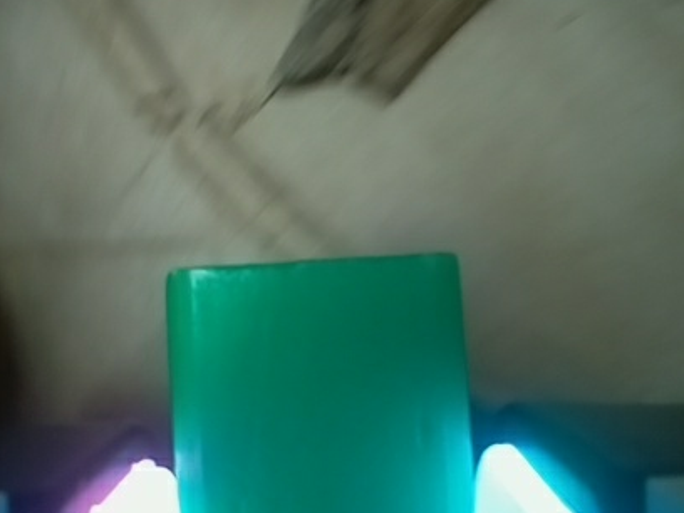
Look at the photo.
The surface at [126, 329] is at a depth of 94 mm.
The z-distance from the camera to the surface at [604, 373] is 107 mm.
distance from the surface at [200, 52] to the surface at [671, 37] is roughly 91 mm
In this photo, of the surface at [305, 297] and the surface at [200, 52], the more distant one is the surface at [200, 52].
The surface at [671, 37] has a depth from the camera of 109 mm.
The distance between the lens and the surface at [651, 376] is 108 mm.
